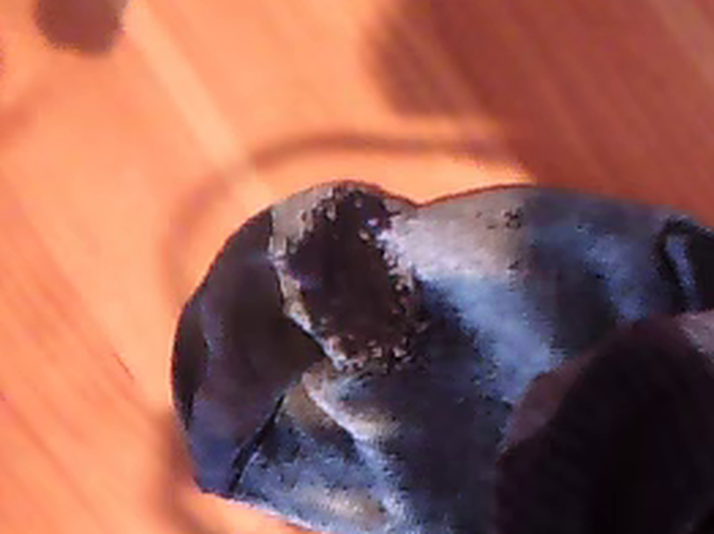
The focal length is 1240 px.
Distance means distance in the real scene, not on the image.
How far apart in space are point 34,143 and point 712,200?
0.480 ft

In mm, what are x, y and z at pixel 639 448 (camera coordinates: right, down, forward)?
(27, 17, 116)

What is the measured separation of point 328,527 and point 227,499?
0.027 m

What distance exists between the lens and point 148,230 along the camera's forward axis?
0.275 metres

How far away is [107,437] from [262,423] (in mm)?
43

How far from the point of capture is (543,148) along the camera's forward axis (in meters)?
0.251

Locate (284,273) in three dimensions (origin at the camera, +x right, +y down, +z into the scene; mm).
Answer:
(-14, 1, 246)

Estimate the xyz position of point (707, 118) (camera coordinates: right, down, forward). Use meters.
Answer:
(0.069, -0.030, 0.241)

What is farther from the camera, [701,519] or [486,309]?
[486,309]

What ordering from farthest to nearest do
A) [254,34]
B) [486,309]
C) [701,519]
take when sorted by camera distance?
[254,34]
[486,309]
[701,519]

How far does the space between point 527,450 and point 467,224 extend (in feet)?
0.400

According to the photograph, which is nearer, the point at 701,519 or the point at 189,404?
the point at 701,519

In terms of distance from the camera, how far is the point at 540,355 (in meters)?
0.234

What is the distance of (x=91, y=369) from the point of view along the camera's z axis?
0.904 ft

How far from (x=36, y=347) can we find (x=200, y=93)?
0.065 metres

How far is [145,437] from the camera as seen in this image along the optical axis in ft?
0.887

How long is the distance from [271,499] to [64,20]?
0.376 ft

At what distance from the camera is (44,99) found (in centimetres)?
28.5

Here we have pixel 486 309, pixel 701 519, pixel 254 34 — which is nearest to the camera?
pixel 701 519

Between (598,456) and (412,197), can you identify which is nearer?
(598,456)

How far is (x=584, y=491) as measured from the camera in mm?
113

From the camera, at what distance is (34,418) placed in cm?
27.8

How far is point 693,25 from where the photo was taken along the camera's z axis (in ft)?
0.801
